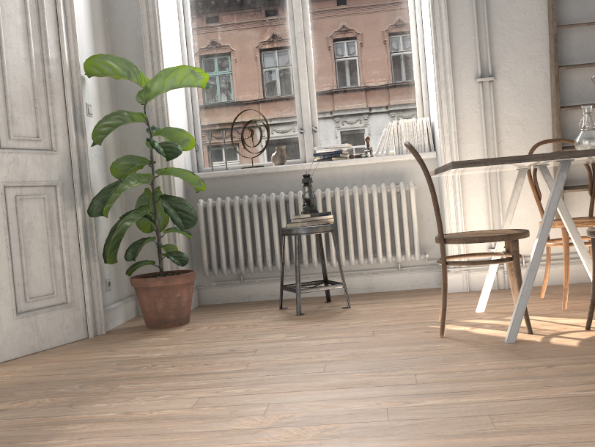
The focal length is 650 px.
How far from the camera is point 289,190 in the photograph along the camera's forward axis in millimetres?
4615

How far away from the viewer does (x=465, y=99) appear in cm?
419

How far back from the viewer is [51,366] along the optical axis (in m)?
3.10

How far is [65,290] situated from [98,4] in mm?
1919

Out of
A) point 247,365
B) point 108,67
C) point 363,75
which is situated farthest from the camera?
point 363,75

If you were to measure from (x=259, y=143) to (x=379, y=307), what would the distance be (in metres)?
1.52

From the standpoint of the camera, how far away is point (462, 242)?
9.54 feet

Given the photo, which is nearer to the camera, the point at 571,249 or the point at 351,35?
the point at 571,249

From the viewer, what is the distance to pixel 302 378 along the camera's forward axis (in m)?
2.48

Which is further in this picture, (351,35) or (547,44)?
(351,35)

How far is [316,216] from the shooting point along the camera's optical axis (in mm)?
4041

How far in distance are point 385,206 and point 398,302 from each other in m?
0.69

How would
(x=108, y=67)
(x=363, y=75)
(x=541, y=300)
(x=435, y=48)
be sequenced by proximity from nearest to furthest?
(x=541, y=300) < (x=108, y=67) < (x=435, y=48) < (x=363, y=75)

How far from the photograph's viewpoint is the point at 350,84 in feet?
15.7

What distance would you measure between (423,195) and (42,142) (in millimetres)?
2463

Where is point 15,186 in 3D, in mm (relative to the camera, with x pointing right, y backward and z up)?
(-1471, -3444, 195)

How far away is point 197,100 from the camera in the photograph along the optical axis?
4.89m

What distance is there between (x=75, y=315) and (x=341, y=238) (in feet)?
5.75

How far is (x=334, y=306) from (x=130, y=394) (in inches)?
72.6

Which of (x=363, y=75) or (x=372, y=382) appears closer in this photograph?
(x=372, y=382)

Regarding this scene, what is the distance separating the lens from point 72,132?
3.75m

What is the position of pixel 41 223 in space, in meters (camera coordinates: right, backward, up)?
(-1.39, -3.57, 0.00)

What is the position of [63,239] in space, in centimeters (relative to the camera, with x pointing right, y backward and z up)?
(-131, -368, -9)
